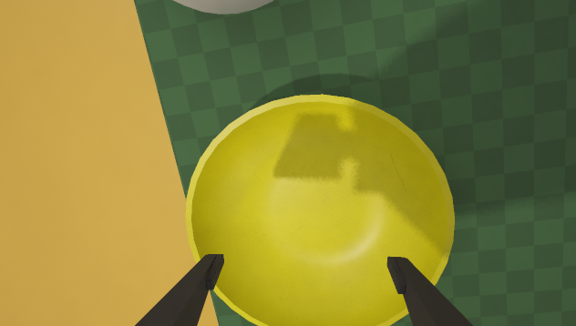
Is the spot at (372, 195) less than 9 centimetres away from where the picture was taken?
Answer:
no
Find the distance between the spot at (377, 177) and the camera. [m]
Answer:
0.179 metres
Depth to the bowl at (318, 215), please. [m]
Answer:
0.190 metres
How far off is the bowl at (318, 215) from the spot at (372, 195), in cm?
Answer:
3.2 centimetres
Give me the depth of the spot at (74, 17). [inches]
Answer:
7.1 inches
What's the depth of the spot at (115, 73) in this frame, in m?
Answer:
0.187 metres
